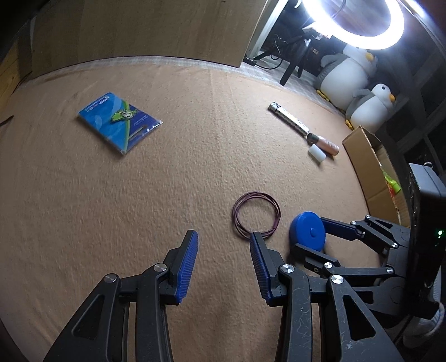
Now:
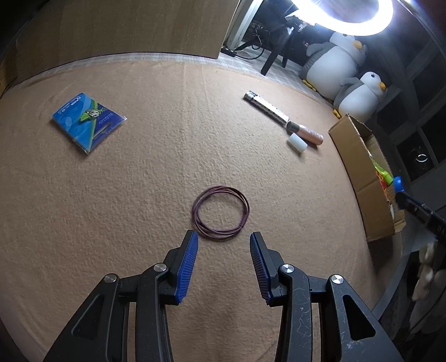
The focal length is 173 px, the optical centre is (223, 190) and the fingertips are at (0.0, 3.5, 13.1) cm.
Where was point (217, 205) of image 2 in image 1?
[253, 209]
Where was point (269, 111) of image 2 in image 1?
[292, 122]
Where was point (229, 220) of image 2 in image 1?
[263, 224]
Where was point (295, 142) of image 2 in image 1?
[315, 152]
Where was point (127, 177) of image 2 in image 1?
[168, 180]
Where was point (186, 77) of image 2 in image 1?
[213, 85]
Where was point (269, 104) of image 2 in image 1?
[291, 115]
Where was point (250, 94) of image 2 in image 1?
[274, 105]
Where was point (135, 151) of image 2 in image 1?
[174, 155]
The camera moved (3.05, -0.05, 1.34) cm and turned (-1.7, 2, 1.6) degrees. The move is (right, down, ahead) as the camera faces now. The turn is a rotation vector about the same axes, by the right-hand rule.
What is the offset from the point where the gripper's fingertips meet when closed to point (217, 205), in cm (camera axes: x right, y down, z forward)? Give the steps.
Match in image 1: (253, 209)
Lens distortion: small
Corrected for the turn = (253, 209) rotated by (1.7, -2, -1.6) degrees = (247, 203)
Shift in x = 247 - 217 = 30 px
Pixels from centre = 247 - 223 = 24 px
Depth = (focal length × move right - pixels from centre × move ahead) / shift = (173 × 3.05 - 24 × 1.34) / 30 = (527.65 - 32.16) / 30 = 495.49 / 30 = 16.5 cm
Right of the camera = (x - centre x) × depth / focal length = (217 - 223) × 16.5 / 173 = -0.6 cm
Down from the camera = (y - centre y) × depth / focal length = (205 - 190) × 16.5 / 173 = 1.4 cm
From the fingertips = (right, down, depth) - fingertips = (-0.6, 1.4, 16.5) - (0.0, 3.5, 13.1) = (-0.6, -2.1, 3.4) cm
Would closing now pinch that exact spot? no
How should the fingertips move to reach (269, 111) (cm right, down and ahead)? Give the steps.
Match in image 1: (292, 122)
Lens distortion: too large to triangulate
Depth by eye ≈ 24.7 cm
Right of the camera ≈ 7.4 cm
Down from the camera ≈ -12.5 cm
From the fingertips = (right, down, depth) - fingertips = (7.4, -12.5, 24.7) - (0.0, 3.5, 13.1) = (7.4, -16.0, 11.6) cm
Would closing now pinch that exact spot? no
